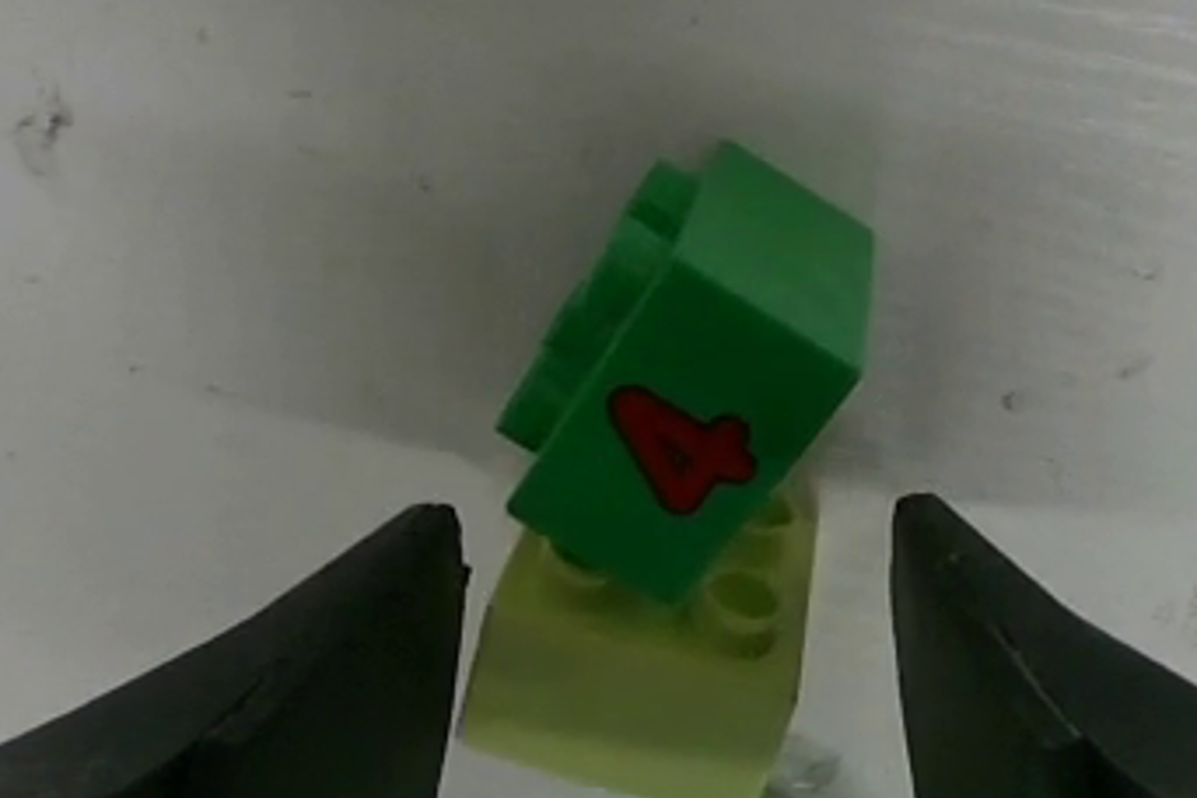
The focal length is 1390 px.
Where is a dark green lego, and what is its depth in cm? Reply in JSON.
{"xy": [698, 358], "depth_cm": 11.6}
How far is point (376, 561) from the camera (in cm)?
12.1
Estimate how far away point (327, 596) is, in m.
0.112
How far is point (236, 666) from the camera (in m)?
0.097
